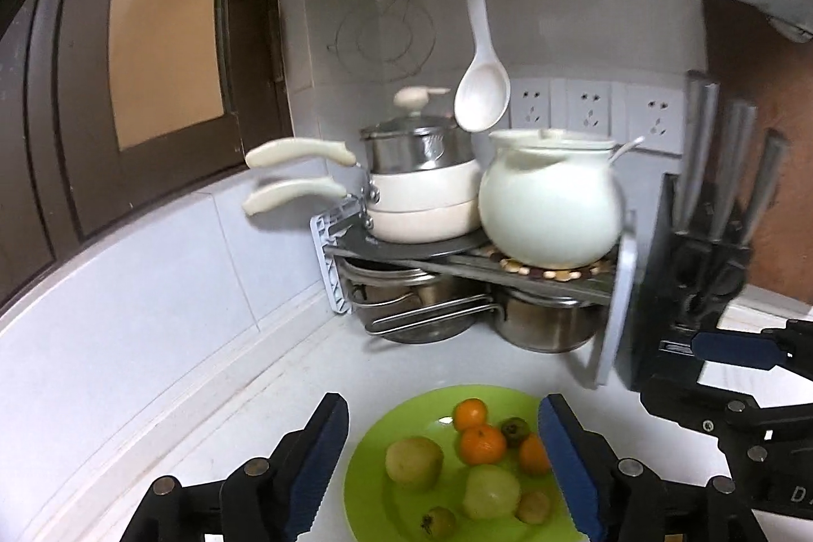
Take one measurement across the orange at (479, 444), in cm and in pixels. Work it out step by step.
Physical size ≈ 4.1 cm
Edge pixels: (459, 446), (506, 442)
Size in pixels = √((506 − 459)² + (446 − 442)²) = 47 px
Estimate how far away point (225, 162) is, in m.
0.377
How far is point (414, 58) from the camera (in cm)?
38.4
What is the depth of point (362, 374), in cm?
41.8
